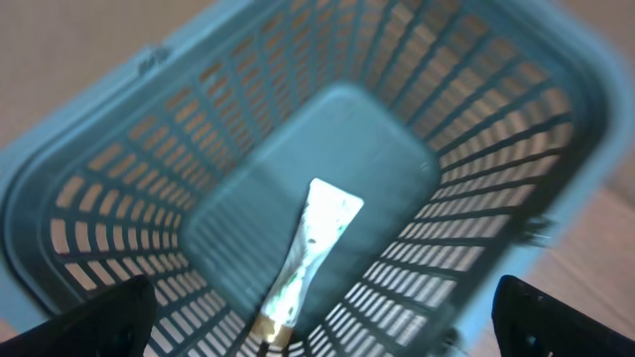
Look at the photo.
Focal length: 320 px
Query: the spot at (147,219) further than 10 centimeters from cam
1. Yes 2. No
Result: 1
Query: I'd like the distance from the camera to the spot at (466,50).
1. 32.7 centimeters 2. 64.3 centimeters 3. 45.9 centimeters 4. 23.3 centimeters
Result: 1
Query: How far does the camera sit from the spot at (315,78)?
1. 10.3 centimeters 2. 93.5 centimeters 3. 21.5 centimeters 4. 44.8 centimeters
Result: 4
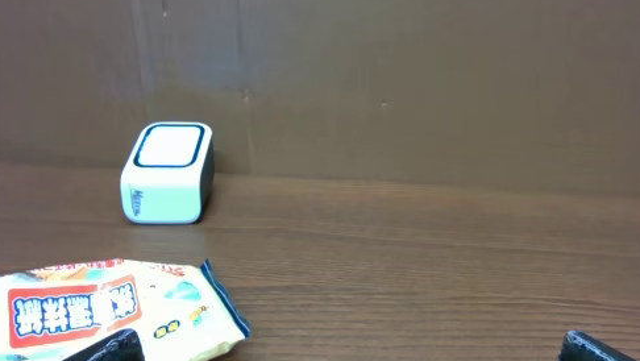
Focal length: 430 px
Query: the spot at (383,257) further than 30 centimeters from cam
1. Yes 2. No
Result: 1
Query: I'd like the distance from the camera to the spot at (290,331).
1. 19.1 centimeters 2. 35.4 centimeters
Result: 2
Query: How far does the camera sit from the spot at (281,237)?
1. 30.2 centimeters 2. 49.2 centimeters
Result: 2
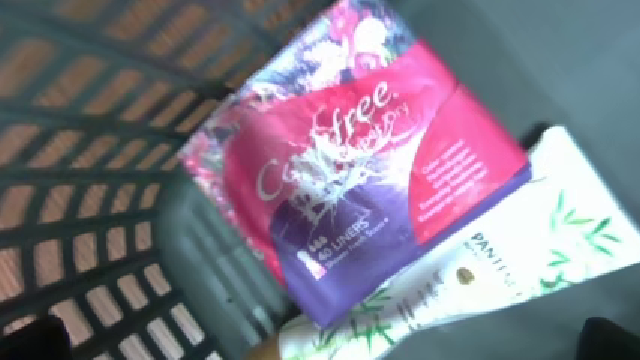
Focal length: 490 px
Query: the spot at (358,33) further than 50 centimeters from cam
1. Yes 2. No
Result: 2
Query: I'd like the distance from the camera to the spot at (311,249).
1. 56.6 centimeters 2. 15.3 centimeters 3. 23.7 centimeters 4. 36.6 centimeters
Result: 3
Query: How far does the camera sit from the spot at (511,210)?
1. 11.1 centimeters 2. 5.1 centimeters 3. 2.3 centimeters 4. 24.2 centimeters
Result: 4
